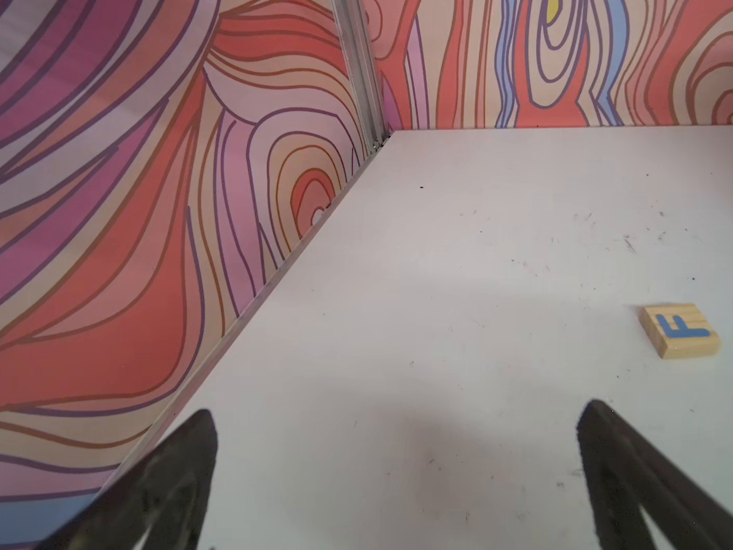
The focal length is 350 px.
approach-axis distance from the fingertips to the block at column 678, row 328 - 10.7cm
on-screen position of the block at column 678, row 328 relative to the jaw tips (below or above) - Above
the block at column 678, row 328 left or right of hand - Right
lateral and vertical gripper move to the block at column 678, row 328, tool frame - 18.5cm to the right, then 6.0cm down
